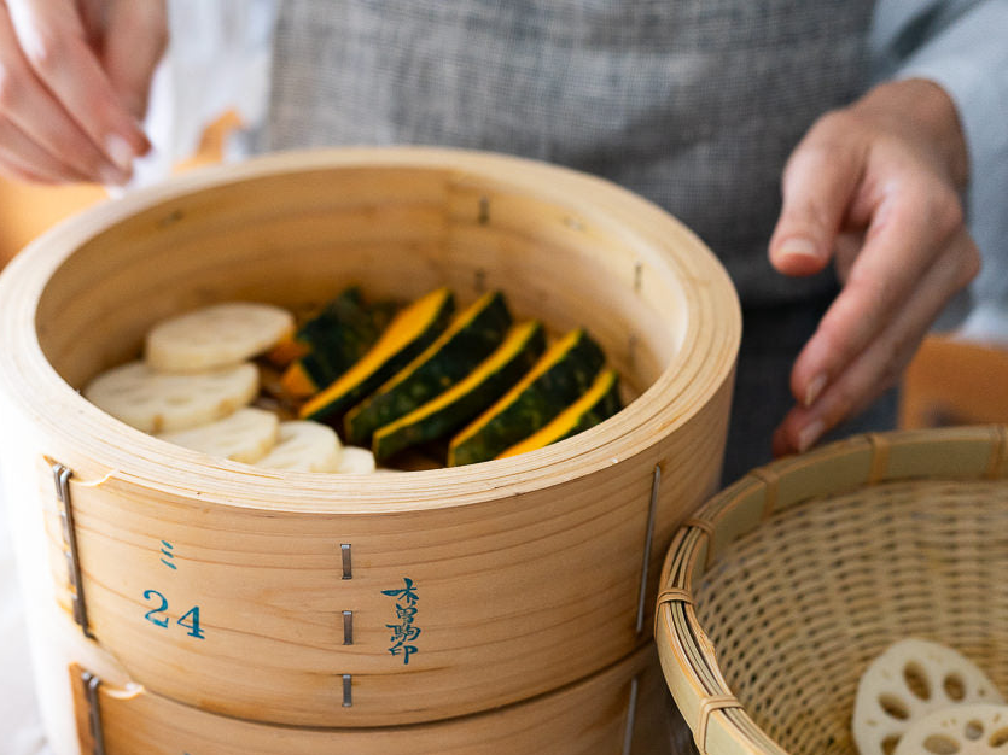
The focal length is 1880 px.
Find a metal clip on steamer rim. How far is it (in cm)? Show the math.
Pixel: (71, 544)
Opposite edges: (58, 463), (88, 637)
Size in pixels = √((88 - 58)² + (637 - 463)²) = 177 px
Physical size ≈ 5.3 cm
Distance from the camera = focal length × physical size / size in pixels = 1880 × 5.3 / 177 = 56.3 cm
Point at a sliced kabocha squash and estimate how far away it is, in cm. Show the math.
Pixel: (464, 393)
Opposite edges: (376, 458), (543, 334)
Size in pixels = √((543 - 376)² + (458 - 334)²) = 208 px
Physical size ≈ 7.2 cm
Distance from the camera = focal length × physical size / size in pixels = 1880 × 7.2 / 208 = 65.1 cm
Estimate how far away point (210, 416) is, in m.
0.657
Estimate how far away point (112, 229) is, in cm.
66.4
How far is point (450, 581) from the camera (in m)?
0.540
